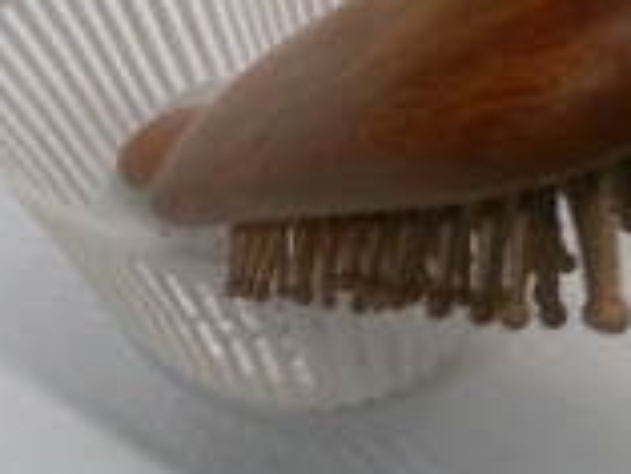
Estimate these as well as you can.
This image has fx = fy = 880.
white slatted basket in frame ... Y
pixel (38, 62) z-depth (centimeters) ... 23.1
pixel (186, 311) distance from viewpoint (centimeters) ... 19.3
